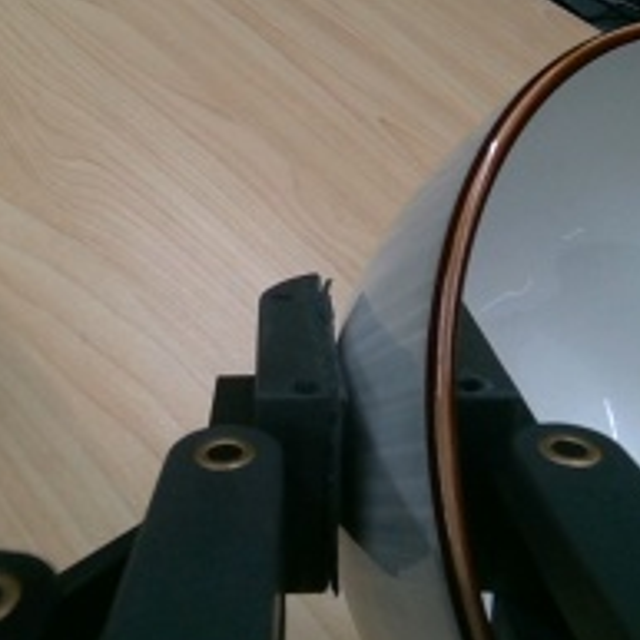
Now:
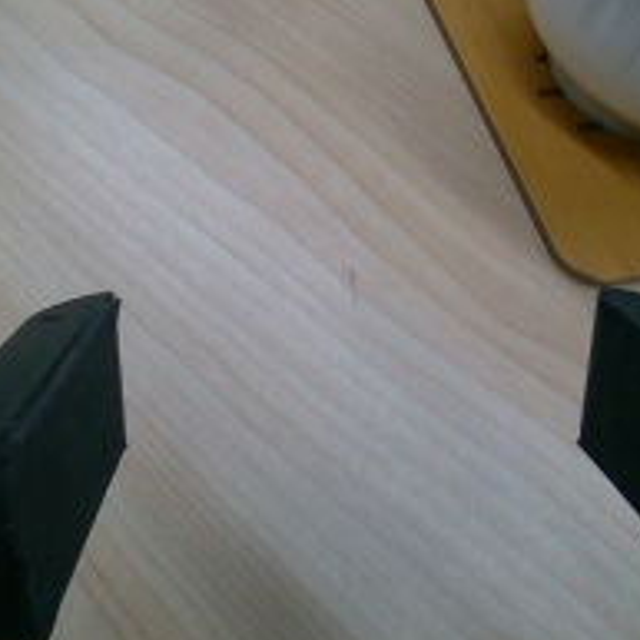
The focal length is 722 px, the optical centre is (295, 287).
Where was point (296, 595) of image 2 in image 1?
out of view
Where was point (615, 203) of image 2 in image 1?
out of view
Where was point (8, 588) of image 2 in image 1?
on the gripper
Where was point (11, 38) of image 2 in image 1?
[99, 494]
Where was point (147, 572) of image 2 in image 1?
out of view
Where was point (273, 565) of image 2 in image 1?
out of view
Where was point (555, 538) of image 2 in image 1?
out of view
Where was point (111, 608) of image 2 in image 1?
out of view
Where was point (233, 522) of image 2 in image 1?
out of view
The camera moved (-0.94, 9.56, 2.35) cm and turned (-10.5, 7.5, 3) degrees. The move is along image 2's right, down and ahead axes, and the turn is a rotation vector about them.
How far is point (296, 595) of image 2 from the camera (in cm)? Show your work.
Same point in image 1: out of view, so can't triangulate
Depth by eye ≈ 14.5 cm
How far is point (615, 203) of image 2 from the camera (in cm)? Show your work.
Same point in image 1: out of view, so can't triangulate
Depth by eye ≈ 21.3 cm
